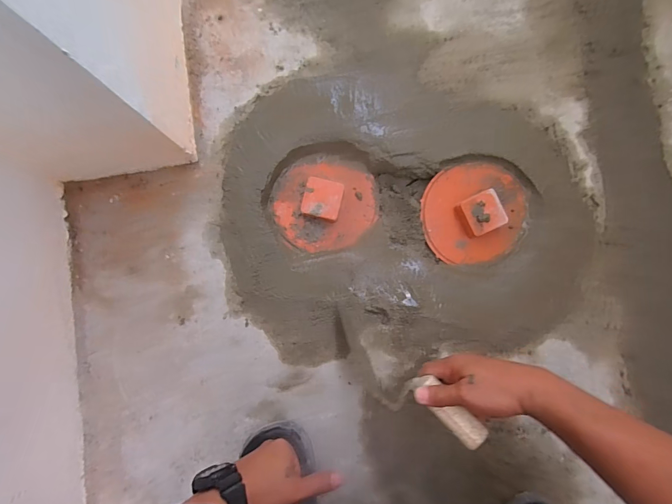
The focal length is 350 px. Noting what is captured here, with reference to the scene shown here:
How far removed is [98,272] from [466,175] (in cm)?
57.6

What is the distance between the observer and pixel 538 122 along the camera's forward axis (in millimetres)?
546

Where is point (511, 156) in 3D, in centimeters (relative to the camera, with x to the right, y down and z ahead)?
(27.2, -14.8, 54.7)

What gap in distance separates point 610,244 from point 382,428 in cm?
44.7

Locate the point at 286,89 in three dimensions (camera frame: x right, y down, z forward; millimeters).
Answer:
(-76, -250, 542)

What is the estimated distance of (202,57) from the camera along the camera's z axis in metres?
0.542

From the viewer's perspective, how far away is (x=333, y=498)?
1.667 ft

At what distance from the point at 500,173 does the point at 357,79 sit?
265 mm

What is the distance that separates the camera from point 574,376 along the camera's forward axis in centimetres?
52.9

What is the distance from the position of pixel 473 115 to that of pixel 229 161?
0.381 meters

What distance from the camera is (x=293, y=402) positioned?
20.32 inches

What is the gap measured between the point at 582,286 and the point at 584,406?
0.885ft

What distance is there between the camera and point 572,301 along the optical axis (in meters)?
0.536

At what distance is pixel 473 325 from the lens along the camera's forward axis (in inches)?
20.52

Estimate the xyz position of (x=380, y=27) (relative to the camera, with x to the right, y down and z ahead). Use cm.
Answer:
(6.9, -35.2, 55.0)

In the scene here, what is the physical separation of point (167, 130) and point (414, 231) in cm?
36.1

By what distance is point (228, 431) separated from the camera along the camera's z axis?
0.511 meters

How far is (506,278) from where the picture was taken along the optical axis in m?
0.534
